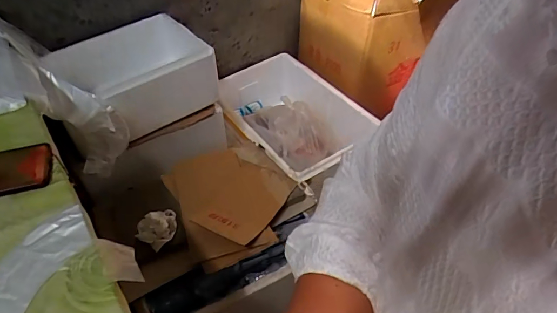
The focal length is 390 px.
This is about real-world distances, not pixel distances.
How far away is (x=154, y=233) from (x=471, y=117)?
68.5 cm

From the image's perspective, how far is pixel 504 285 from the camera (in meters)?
0.179

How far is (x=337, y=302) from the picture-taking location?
1.055ft

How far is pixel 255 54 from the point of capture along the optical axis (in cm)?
146.0

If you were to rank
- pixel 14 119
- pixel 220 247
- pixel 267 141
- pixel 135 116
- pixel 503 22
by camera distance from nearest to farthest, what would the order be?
pixel 503 22 < pixel 14 119 < pixel 220 247 < pixel 135 116 < pixel 267 141

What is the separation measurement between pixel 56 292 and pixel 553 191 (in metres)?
0.421

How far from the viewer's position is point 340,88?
4.488 ft

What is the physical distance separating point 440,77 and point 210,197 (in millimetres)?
672

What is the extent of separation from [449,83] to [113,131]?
29.64 inches

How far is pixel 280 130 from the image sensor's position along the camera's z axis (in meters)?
1.258

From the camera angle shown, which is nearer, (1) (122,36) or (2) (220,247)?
(2) (220,247)

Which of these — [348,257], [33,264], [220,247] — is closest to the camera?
[348,257]

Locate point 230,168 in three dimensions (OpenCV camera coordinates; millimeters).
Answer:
(-120, 30, 962)

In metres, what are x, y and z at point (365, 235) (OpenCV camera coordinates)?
(0.074, 0.069, 0.346)

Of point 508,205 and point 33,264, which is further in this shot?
point 33,264

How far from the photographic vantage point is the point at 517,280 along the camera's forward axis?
0.175m

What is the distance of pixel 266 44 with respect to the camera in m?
1.472

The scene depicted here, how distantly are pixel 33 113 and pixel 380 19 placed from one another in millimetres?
1004

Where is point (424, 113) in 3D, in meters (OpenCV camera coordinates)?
(0.083, -0.025, 0.239)

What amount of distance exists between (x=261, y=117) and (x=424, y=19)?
0.570 meters

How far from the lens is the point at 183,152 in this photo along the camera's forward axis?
39.19 inches

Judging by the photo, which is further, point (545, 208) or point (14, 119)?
point (14, 119)

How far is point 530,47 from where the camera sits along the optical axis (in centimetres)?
19.0
